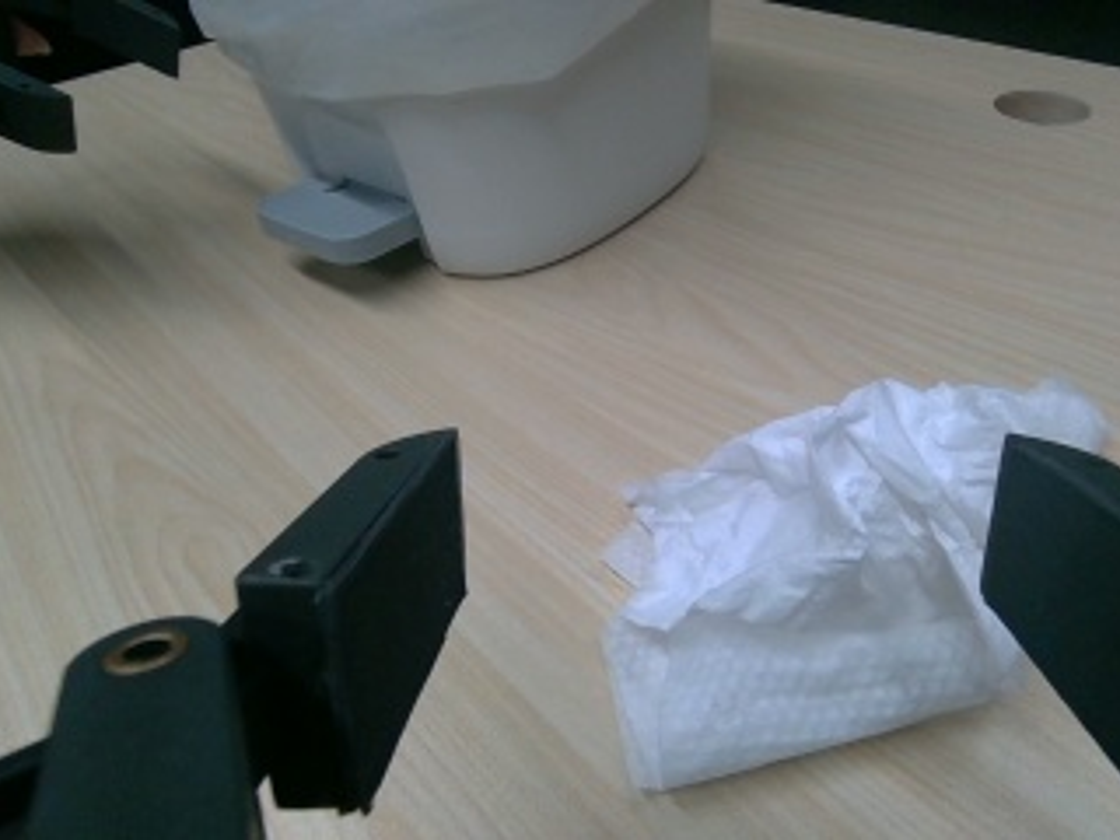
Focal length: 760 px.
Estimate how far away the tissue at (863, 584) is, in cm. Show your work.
Actual span ≈ 7.2 cm
Opposite edges: (815, 406), (903, 727)
Apparent span = sqrt((903 - 815)^2 + (727 - 406)^2) = 333 px
Distance = focal length * actual span / apparent span = 760 * 7.2 / 333 = 16.4 cm
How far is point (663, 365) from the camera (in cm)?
26.7
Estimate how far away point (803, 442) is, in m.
0.177
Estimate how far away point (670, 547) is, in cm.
19.2
